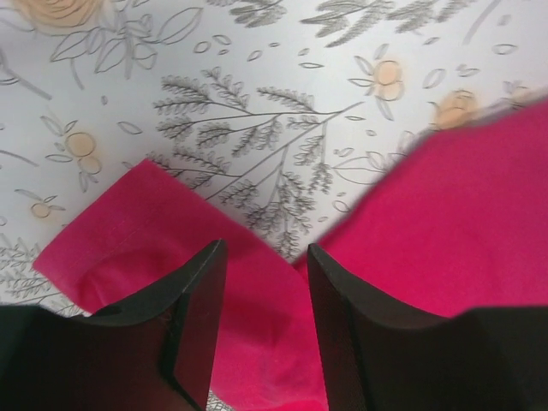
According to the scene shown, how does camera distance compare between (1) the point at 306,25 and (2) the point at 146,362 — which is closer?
(2) the point at 146,362

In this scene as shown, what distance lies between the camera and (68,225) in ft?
0.550

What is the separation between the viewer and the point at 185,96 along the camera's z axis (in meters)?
0.143

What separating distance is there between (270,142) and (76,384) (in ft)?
0.410

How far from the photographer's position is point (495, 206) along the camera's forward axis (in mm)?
173

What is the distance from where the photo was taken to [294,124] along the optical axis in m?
0.151

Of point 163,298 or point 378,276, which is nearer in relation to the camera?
point 163,298

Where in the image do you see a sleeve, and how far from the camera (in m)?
(129, 241), 0.164 m

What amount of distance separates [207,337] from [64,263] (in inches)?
3.76

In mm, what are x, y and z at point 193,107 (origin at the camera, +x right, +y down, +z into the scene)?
(-32, -44, 146)

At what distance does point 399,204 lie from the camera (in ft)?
0.553

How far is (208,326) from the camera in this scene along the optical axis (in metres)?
0.120

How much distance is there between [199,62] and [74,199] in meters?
0.090

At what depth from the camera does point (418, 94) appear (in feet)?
0.485

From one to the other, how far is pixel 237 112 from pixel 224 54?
0.024m

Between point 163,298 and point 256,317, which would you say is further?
point 256,317

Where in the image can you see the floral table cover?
[258,86]

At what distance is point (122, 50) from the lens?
0.440 feet

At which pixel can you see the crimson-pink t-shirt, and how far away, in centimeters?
(462, 223), 17.5 centimeters

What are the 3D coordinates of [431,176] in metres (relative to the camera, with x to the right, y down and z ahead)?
(0.080, -0.016, 0.164)
